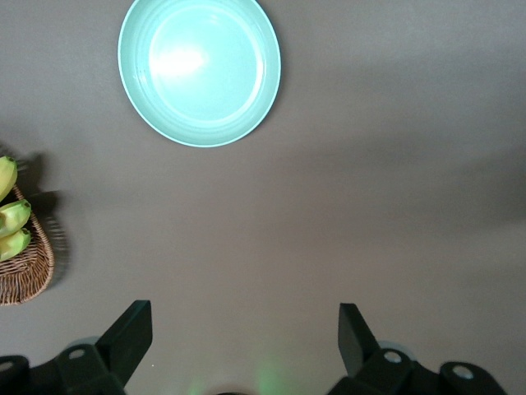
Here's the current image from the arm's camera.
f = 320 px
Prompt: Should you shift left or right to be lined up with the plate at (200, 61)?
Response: Left!

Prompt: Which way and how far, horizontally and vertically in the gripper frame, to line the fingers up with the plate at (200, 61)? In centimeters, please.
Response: It's 7.4cm left and 21.8cm up.

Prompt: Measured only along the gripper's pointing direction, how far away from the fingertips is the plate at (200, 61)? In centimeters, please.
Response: Something like 26.0cm.

